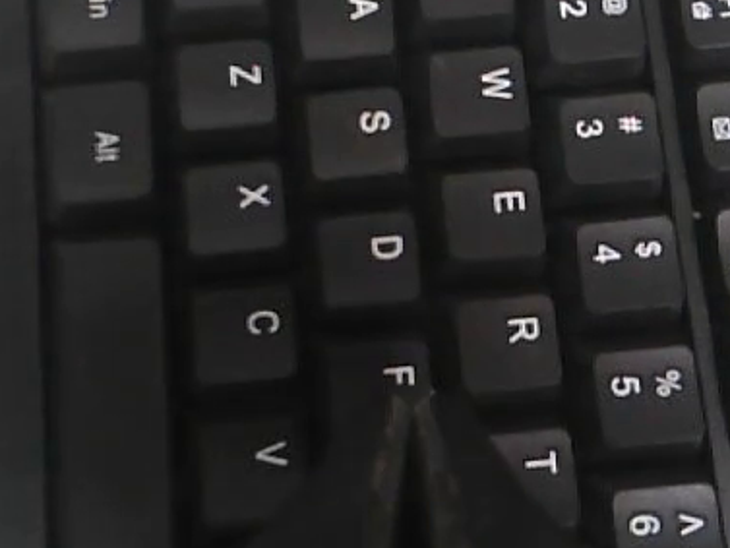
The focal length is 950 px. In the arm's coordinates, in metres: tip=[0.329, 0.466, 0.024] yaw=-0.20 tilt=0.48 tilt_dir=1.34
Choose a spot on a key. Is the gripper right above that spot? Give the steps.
Key: at (91, 4)
Spot straight below the gripper: (405, 499)
Gap right in the picture ≈ -0.048 m
Gap up in the picture ≈ 0.072 m
Picture right, in the arm's axes = (cos(yaw), sin(yaw)) = (cos(-0.20), sin(-0.20)) = (0.980, -0.199)
Picture up, in the arm's axes = (-sin(yaw), cos(yaw)) = (0.199, 0.980)
Move = gap right × picture right + gap up × picture up = -0.048 × (0.980, -0.199) + 0.072 × (0.199, 0.980) = (-0.033, 0.080) m
New position = tip + move = (0.329, 0.466) + (-0.033, 0.080) = (0.296, 0.546) m
Distance to move = √((-0.033)² + 0.080²) = 0.087 m
Lined up (within 0.02 m)? 0.087 ≥ 0.02, so no
